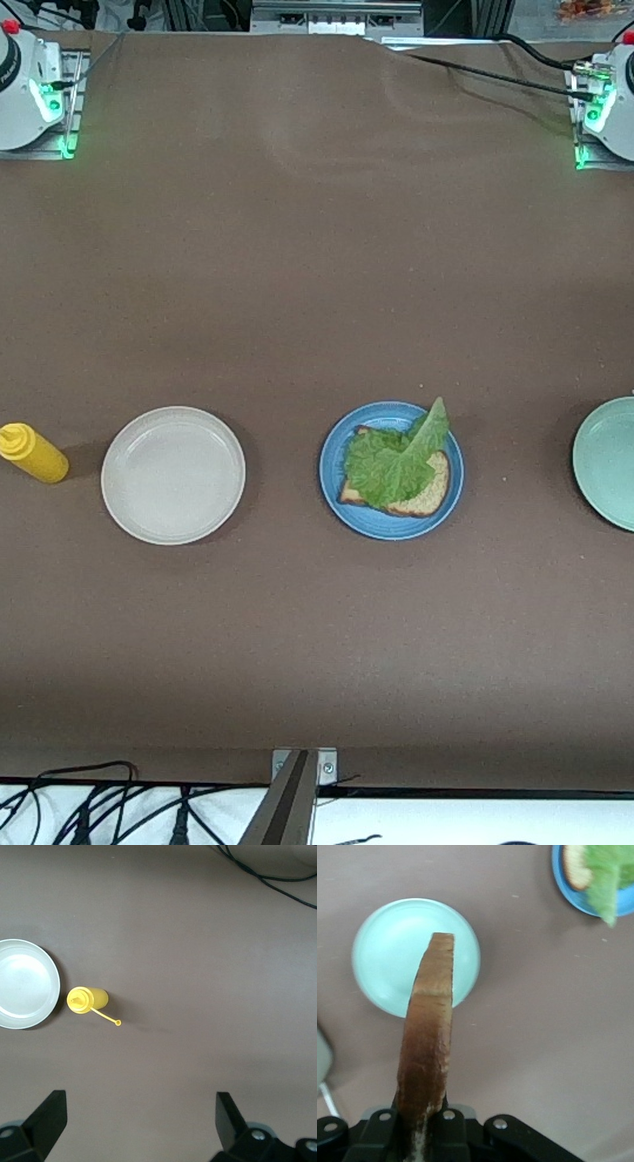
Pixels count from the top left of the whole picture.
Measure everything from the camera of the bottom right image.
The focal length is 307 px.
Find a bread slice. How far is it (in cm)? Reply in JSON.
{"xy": [428, 1028], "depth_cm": 11.5}
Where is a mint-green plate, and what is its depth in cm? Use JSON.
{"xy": [384, 952], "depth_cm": 50.2}
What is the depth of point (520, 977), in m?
0.539
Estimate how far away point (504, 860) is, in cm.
48.2
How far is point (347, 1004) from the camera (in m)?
0.530
